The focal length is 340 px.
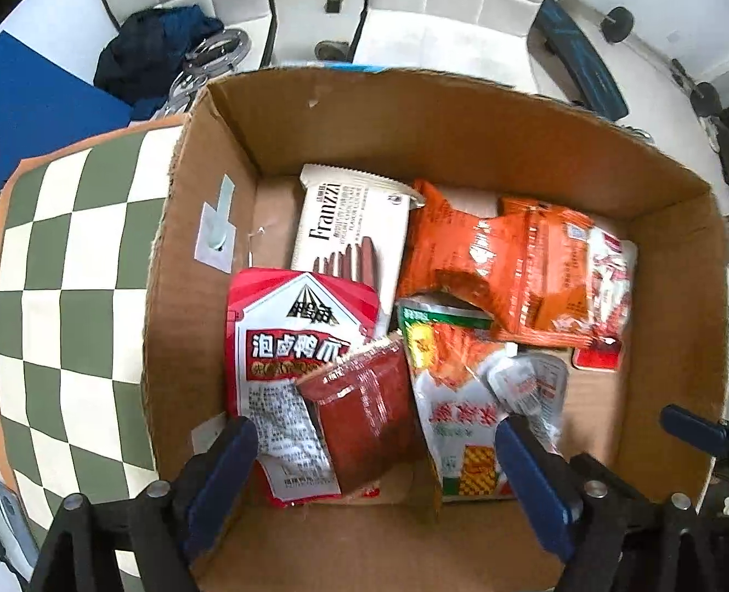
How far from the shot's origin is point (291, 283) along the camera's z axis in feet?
0.582

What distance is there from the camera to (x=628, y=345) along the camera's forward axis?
0.226m

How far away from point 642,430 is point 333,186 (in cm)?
30.8

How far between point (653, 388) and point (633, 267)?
0.108 metres

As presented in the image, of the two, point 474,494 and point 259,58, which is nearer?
point 474,494

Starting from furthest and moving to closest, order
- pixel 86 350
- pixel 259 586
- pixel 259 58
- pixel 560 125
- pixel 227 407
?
pixel 259 58 → pixel 86 350 → pixel 227 407 → pixel 560 125 → pixel 259 586

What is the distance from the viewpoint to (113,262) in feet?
0.736

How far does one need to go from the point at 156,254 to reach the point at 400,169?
15.8cm

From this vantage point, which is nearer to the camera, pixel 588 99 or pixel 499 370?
pixel 499 370

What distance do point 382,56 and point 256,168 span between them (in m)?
0.554

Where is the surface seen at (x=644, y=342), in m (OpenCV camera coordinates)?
(0.239, 0.033, 0.213)

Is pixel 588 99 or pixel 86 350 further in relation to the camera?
pixel 588 99

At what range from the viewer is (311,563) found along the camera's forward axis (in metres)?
0.140

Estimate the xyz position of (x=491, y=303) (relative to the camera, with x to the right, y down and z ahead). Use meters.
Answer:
(0.076, 0.004, 0.191)

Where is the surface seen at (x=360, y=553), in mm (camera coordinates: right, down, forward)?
(-3, 147, 152)

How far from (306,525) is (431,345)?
145 mm

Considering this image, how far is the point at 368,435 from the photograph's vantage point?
178 millimetres

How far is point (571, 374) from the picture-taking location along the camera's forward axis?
222 millimetres

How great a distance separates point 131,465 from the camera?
0.210 meters

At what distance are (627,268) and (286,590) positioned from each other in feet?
1.095

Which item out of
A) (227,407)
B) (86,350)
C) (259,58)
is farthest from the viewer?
(259,58)

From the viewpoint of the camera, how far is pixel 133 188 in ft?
0.755

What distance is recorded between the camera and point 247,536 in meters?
0.158
